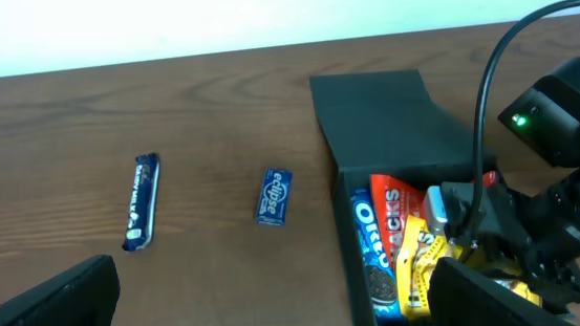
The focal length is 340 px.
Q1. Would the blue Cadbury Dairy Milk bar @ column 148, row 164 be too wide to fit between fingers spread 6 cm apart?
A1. No

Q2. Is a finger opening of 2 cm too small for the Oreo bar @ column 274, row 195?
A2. Yes

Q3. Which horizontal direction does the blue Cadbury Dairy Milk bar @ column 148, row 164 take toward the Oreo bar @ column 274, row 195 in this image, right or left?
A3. Right

